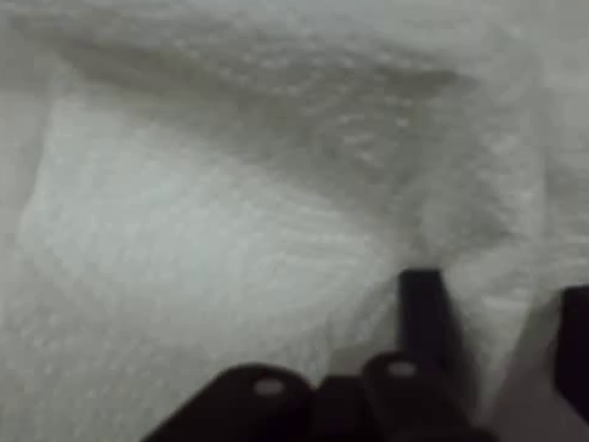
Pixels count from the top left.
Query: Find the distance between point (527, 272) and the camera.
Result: About 15.6 cm from the camera.
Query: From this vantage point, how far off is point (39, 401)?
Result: 18.4 cm.
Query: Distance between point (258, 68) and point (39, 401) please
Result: Close to 8.5 cm.
